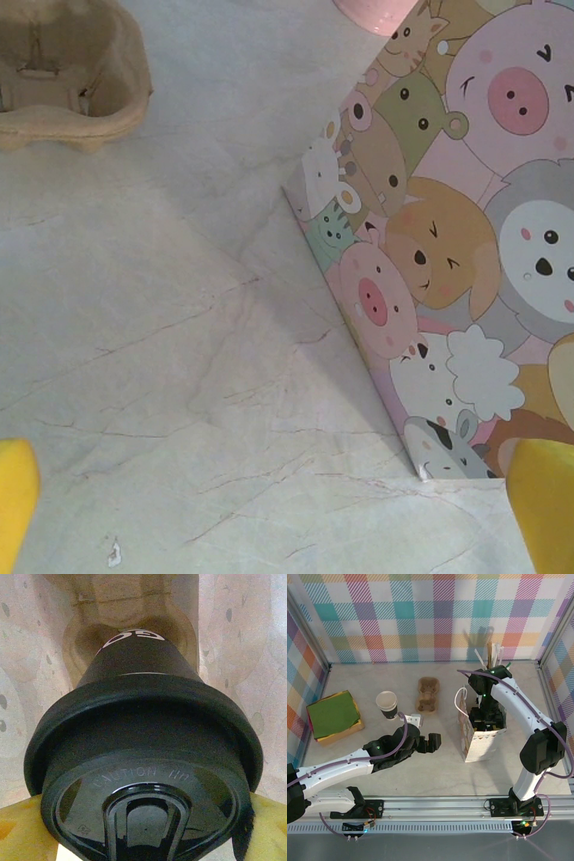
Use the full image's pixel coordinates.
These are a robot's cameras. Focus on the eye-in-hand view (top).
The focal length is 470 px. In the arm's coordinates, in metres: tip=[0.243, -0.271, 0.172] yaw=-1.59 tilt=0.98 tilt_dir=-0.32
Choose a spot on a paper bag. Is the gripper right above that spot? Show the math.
Paper bag: at (490, 263)
Where the gripper would land: (137, 499)
Offset right in the picture ≈ 0.115 m
Offset up in the picture ≈ 0.088 m
Picture right, in the arm's axes = (cos(yaw), sin(yaw)) = (cos(-1.59), sin(-1.59)) = (-0.019, -1.000)
Picture up, in the arm's axes = (-sin(yaw), cos(yaw)) = (1.000, -0.019)
Move = offset right × picture right + offset up × picture up = 0.115 × (-0.019, -1.000) + 0.088 × (1.000, -0.019) = (0.086, -0.117) m
Goal = tip + move = (0.243, -0.271) + (0.086, -0.117) = (0.329, -0.388) m
Distance to move = √(0.086² + (-0.117)²) = 0.145 m
Lined up (within 0.02 m)? 0.145 ≥ 0.02, so no
